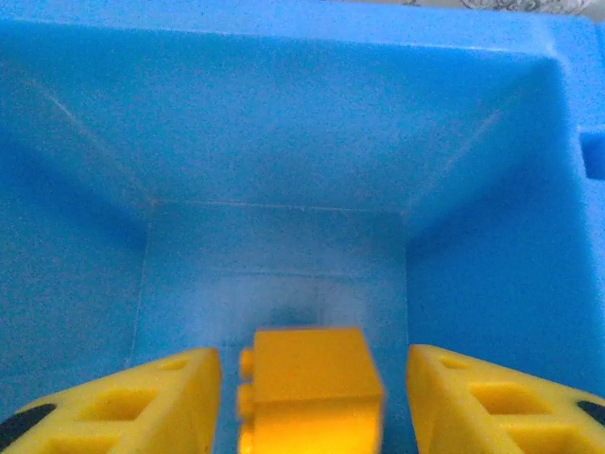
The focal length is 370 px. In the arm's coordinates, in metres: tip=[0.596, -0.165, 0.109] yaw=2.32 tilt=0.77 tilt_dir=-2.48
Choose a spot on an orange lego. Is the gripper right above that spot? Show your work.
Orange lego: pixel (314, 397)
Spot straight below the gripper: (310, 366)
Offset right in the image ≈ 0.000 m
Offset up in the image ≈ -0.007 m
Image right, in the arm's axes = (cos(yaw), sin(yaw)) = (cos(2.32), sin(2.32)) = (-0.681, 0.732)
Image up, in the arm's axes = (-sin(yaw), cos(yaw)) = (-0.732, -0.681)
Move = offset right × image right + offset up × image up = 0.000 × (-0.681, 0.732) + (-0.007) × (-0.732, -0.681) = (0.005, 0.005) m
Target = tip + move = (0.596, -0.165) + (0.005, 0.005) = (0.601, -0.160) m
Length of the move = √(0.005² + 0.005²) = 0.007 m
Lined up (within 0.02 m)? 0.007 < 0.02, so yes
